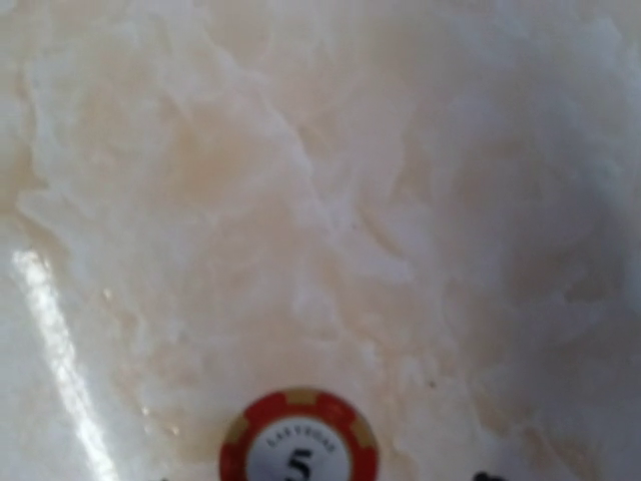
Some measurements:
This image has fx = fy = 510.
[request] What distance separates the point at (151, 437) from the camera? [cm]
[reply] Around 12.2 cm.
[request] Depth to the point at (438, 425), please. [cm]
[reply] Around 12.9 cm.
[request] Determine whether the point at (161, 17) is positioned at a distance of less than 6 cm from the camera. (Y/N)
[reply] N.
